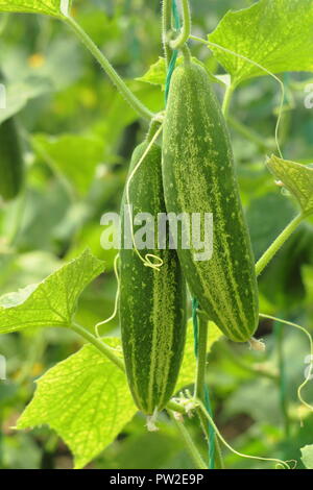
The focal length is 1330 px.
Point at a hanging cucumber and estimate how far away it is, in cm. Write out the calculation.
Location: (213, 195)
Endpoints: (179, 66), (238, 341)
Apparent size = sqrt((238 - 179)^2 + (341 - 66)^2) = 281 px
Actual size ≈ 18.3 cm
Depth = focal length * actual size / apparent size = 1330 * 18.3 / 281 = 86.6 cm
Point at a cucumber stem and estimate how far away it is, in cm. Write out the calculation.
Location: (202, 383)
Endpoints: (198, 312), (217, 468)
Apparent size = sqrt((217 - 198)^2 + (468 - 312)^2) = 157 px
Actual size ≈ 11.3 cm
Depth = focal length * actual size / apparent size = 1330 * 11.3 / 157 = 95.7 cm
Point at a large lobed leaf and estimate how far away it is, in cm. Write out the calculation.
Location: (94, 398)
Endpoints: (19, 427), (221, 334)
Apparent size = sqrt((221 - 19)^2 + (427 - 334)^2) = 222 px
Actual size ≈ 17.7 cm
Depth = focal length * actual size / apparent size = 1330 * 17.7 / 222 = 106.0 cm
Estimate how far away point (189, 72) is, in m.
0.876
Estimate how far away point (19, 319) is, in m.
0.946
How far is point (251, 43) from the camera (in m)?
0.966
